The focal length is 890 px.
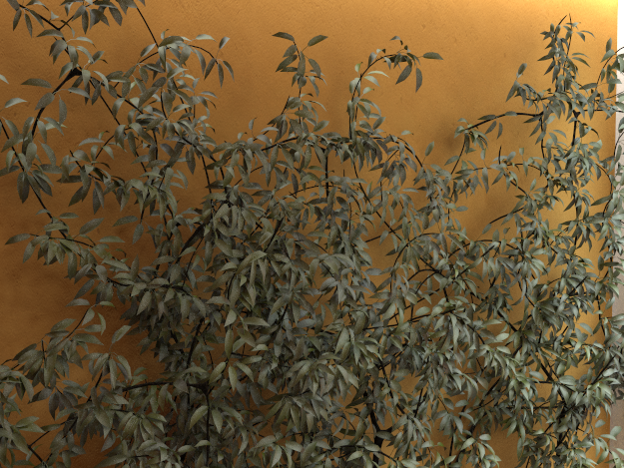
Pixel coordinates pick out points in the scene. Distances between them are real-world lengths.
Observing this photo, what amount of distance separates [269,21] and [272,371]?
1.32 meters

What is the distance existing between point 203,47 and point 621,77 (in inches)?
78.6

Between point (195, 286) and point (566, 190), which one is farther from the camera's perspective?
point (566, 190)

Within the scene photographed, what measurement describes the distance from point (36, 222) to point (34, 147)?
286 millimetres

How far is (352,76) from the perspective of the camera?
343 cm

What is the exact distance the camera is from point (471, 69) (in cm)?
368

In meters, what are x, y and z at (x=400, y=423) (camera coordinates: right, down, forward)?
(0.31, 0.66, 3.07)

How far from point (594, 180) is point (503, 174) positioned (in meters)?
0.77

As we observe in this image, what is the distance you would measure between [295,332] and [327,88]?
0.99 meters

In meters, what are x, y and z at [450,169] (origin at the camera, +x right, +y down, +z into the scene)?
(0.57, -0.27, 3.63)

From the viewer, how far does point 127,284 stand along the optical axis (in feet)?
9.48

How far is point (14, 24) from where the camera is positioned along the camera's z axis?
263cm

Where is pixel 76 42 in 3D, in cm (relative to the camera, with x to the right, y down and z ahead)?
(-77, -63, 298)

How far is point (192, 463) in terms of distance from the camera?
314 centimetres

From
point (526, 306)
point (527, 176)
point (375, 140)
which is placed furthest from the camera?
point (527, 176)

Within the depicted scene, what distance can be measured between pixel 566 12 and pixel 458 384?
186cm

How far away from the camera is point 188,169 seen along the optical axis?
124 inches

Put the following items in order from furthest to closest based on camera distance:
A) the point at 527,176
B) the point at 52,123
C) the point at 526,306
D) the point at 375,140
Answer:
the point at 527,176
the point at 526,306
the point at 375,140
the point at 52,123

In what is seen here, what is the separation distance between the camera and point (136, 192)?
2.76 m

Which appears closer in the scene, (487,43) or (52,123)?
(52,123)

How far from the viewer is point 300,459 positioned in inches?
119

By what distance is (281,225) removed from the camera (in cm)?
296

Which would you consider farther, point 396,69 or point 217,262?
point 396,69
